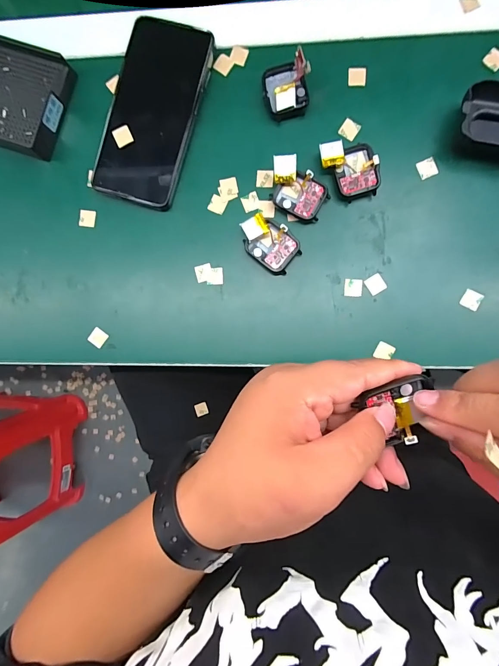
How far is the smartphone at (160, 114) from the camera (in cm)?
30.4
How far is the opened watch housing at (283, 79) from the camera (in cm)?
29.6
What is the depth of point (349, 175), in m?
0.281
